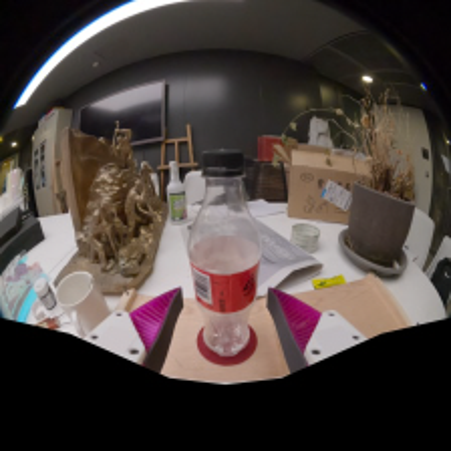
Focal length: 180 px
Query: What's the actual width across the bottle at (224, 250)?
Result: My estimate is 0.055 m.
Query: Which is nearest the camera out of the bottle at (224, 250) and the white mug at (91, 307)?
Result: The bottle, by the look of it.
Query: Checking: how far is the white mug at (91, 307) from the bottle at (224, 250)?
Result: 0.232 m or so.
